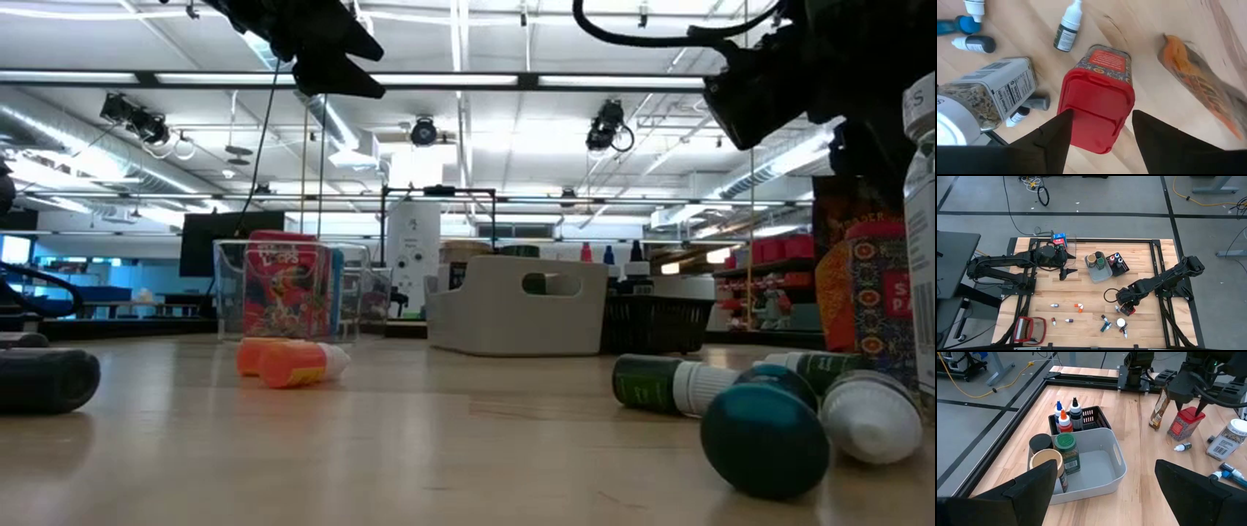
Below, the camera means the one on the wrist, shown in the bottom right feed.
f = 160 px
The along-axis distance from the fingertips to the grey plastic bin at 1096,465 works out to 0.260 meters.
